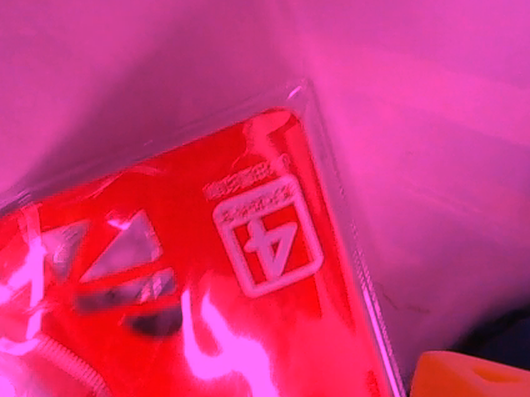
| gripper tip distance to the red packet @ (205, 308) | 1.5 centimeters |
